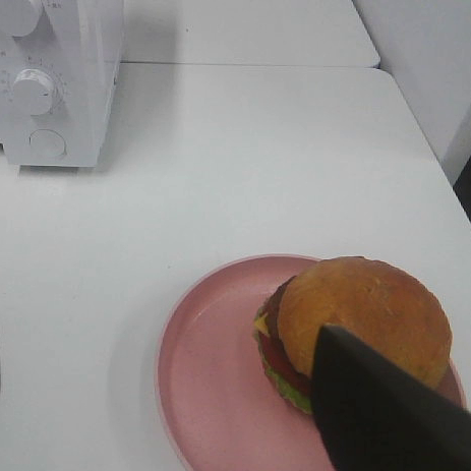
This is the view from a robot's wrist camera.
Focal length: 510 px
Estimate the distance from the camera to the round pink plate. (Unit: cm)
around 33.2 centimeters
What depth does the camera see the microwave at in cm?
around 44.4 centimeters
Estimate the distance from the camera to the round button at (46, 142). (Unit: cm)
around 49.9 centimeters
Let me know whether the round button at (46, 142) exceeds 6.1 centimeters in width.
no
